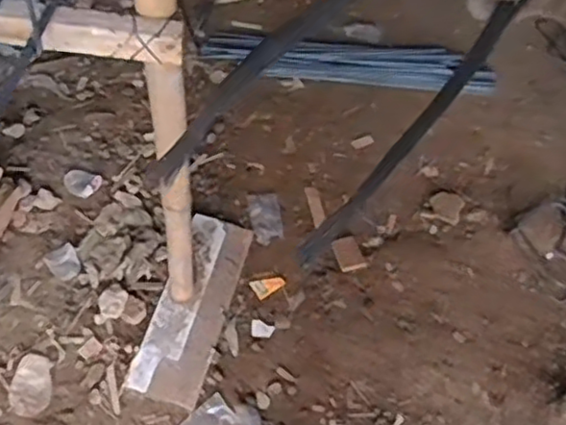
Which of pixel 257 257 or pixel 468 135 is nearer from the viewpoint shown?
pixel 257 257

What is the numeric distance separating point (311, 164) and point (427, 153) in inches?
14.10

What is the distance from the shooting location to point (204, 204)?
1.98 meters

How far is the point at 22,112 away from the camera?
6.911 ft

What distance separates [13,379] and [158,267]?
46.1 centimetres

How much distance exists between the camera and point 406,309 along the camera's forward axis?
71.38 inches

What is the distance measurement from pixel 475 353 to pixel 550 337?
0.703ft

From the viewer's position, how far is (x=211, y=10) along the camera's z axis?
8.129 feet

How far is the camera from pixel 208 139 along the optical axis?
2.11 meters

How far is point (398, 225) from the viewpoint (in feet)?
6.39

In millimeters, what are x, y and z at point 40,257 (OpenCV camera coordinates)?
(-678, 124, 1806)

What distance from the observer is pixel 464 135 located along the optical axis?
82.71 inches

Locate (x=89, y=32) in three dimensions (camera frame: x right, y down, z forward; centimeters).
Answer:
(-26.9, -25.1, 88.9)

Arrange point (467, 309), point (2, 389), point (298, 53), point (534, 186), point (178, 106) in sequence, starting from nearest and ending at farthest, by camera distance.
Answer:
1. point (178, 106)
2. point (2, 389)
3. point (467, 309)
4. point (534, 186)
5. point (298, 53)

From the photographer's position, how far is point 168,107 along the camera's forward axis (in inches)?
42.53

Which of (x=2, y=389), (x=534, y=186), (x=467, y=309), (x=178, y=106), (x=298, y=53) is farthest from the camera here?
(x=298, y=53)

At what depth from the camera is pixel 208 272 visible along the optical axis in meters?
1.84

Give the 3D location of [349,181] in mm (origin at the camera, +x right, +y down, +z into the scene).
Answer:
(200, -97, 2019)

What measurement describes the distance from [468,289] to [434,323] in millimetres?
148

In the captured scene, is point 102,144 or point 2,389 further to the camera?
point 102,144

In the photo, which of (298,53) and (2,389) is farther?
(298,53)

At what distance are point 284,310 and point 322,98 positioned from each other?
0.79 m

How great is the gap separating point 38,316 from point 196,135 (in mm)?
743
